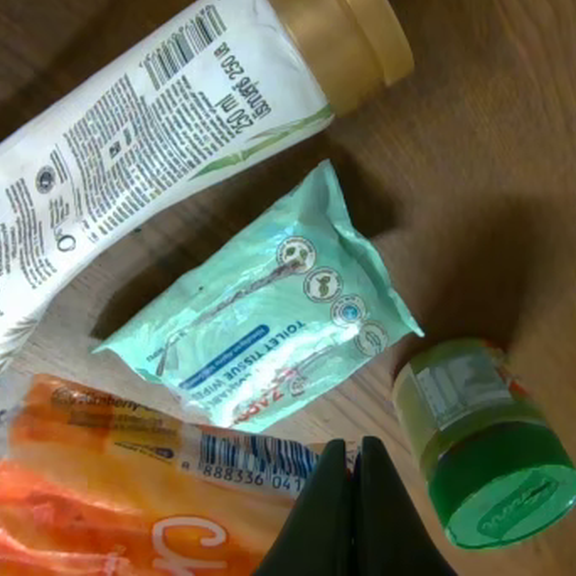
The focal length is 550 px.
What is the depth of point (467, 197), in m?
0.242
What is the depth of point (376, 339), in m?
0.216
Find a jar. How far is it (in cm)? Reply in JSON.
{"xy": [485, 452], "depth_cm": 23.5}
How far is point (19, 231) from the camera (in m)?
0.164
